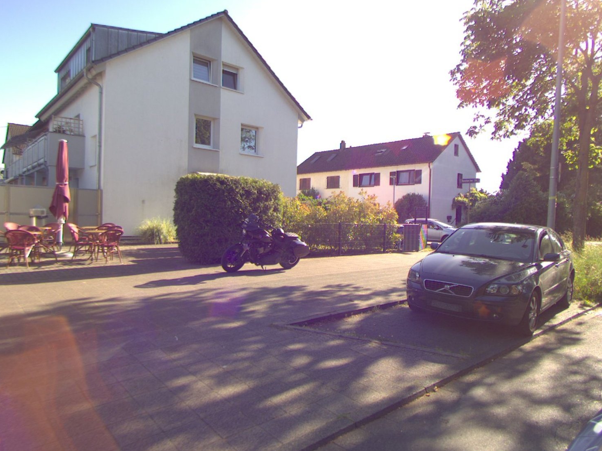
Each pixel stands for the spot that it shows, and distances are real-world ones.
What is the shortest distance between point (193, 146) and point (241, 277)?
34.9 ft

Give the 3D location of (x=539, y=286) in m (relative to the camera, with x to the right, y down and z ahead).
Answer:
(3.36, 0.83, 6.00)

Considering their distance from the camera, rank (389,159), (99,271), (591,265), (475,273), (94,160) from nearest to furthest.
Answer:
1. (475,273)
2. (99,271)
3. (591,265)
4. (94,160)
5. (389,159)

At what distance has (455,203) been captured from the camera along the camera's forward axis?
3751 cm

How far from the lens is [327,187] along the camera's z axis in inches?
1730

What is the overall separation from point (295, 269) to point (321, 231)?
374 centimetres

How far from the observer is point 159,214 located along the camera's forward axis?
648 inches

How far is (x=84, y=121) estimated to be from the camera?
16987 millimetres

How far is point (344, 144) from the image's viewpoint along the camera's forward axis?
47271mm

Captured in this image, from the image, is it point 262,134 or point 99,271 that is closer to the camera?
point 99,271

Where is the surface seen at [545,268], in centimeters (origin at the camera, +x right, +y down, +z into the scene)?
(351, 60, 612)

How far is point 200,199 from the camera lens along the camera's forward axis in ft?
31.7

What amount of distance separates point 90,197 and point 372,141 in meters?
34.5

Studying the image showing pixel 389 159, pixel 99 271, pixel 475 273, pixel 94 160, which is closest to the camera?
pixel 475 273

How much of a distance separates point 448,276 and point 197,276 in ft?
15.9

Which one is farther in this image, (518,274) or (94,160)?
(94,160)

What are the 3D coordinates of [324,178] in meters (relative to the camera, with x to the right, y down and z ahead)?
(2.48, -4.91, 44.21)

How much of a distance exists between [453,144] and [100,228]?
3309 centimetres

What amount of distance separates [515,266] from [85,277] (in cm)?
727

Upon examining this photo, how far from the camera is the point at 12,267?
27.5 ft

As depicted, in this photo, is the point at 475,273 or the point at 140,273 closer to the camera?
the point at 475,273

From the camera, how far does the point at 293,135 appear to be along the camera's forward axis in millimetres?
21396

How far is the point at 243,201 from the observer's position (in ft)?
33.8
